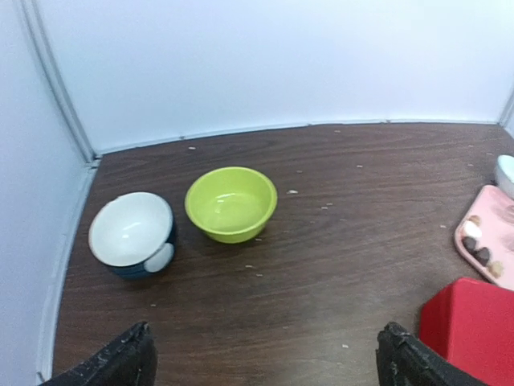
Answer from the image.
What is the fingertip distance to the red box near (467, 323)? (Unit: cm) About 24.8 centimetres
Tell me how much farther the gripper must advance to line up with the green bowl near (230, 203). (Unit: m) About 0.289 metres
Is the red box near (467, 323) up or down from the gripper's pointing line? Down
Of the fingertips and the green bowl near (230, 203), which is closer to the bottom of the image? The fingertips
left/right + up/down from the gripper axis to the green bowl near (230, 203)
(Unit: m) Left: 0.052 metres; down: 0.075 metres
